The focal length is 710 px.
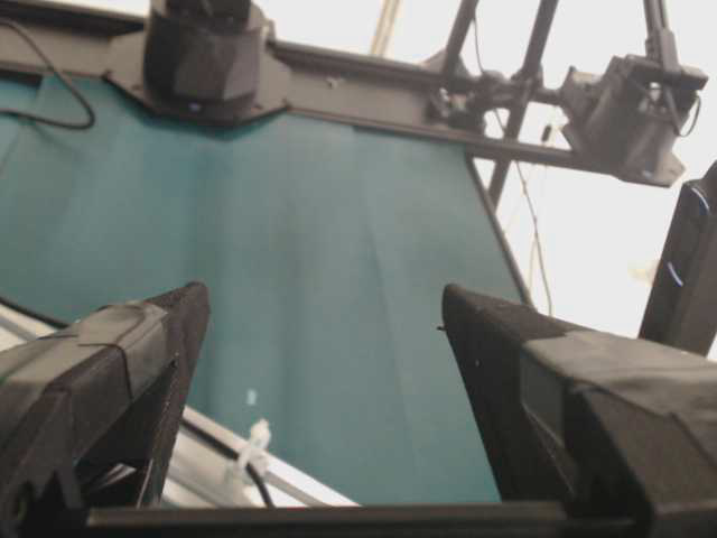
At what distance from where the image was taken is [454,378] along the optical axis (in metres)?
0.554

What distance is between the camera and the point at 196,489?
40.7 centimetres

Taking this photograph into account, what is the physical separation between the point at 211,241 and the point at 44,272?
135 mm

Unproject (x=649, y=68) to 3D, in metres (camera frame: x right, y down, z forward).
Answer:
(0.355, -0.229, 0.830)

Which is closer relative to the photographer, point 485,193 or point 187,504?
point 187,504

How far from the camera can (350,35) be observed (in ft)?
5.087

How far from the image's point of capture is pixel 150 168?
2.174 feet

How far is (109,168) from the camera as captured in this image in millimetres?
649

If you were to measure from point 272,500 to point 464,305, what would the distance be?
0.301 metres

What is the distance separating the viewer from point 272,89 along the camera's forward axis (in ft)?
2.637

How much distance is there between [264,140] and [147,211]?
0.176 m

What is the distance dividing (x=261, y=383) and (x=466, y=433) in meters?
0.152

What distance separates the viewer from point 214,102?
74.9cm

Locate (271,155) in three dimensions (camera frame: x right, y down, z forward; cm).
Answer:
(-7.4, -11.2, 72.7)

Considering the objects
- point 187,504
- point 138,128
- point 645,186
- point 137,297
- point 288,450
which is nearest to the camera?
point 187,504

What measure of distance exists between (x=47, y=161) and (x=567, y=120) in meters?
0.645

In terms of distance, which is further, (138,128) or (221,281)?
(138,128)

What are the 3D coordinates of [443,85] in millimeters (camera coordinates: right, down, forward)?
(130, -239, 948)

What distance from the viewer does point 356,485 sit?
1.516 feet

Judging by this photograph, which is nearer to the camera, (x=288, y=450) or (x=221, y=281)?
(x=288, y=450)

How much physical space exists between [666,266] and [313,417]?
0.814 ft

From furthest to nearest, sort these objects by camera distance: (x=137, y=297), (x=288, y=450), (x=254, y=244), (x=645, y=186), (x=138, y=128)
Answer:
(x=645, y=186), (x=138, y=128), (x=254, y=244), (x=137, y=297), (x=288, y=450)

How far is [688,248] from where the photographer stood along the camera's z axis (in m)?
0.404
